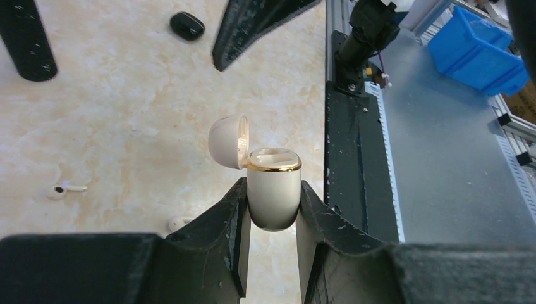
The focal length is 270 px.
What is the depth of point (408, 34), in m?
0.790
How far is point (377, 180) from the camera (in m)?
0.438
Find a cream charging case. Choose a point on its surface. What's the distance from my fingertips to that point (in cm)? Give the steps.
Where the fingertips would meet: at (272, 187), depth ≈ 14.9 cm
Cream charging case: at (272, 164), depth ≈ 10.2 cm
Ahead = object depth - fingertip depth = 10.2 - 14.9 = -4.7 cm
Right of the fingertips ≈ 0.0 cm
Down from the fingertips ≈ -1.5 cm
Total distance = √(ahead² + right² + down²) = √((-4.7)² + 0.0² + (-1.5)²) = 4.9 cm
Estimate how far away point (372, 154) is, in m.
0.465
